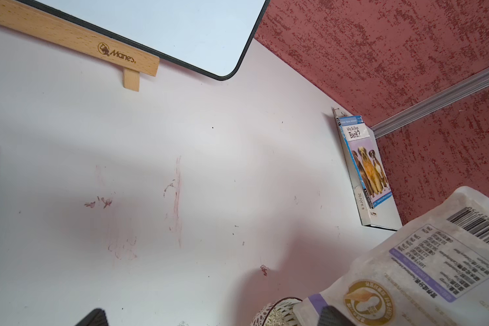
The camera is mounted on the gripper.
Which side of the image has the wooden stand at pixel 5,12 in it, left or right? Left.
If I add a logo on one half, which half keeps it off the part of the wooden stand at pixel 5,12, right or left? Right.
